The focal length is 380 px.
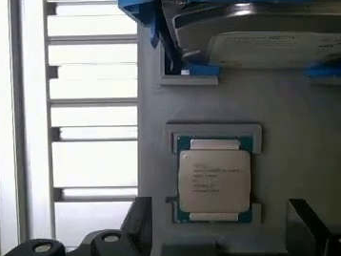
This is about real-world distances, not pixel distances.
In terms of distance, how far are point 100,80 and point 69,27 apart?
40 mm

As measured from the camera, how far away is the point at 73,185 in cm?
25.1

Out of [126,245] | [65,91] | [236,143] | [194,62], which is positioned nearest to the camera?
[126,245]

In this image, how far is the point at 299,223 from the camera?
0.130 m

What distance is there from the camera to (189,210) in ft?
0.740

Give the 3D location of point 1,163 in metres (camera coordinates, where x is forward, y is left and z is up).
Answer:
(0.249, 0.109, -0.022)

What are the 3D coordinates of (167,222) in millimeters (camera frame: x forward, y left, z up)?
(238, 2, -59)

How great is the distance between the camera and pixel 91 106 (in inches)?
9.61

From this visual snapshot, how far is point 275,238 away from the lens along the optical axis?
0.238 meters

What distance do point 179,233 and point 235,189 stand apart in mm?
47

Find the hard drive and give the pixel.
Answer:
[293,45]

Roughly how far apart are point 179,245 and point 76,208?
0.072 metres

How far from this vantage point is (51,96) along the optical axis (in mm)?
245

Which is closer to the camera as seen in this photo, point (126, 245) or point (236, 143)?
point (126, 245)

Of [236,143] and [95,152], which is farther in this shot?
[95,152]

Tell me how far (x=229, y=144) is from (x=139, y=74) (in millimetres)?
69

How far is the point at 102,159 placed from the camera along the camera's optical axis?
9.75 inches

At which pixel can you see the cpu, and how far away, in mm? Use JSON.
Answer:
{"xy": [214, 180], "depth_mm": 222}

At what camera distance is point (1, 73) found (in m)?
0.242
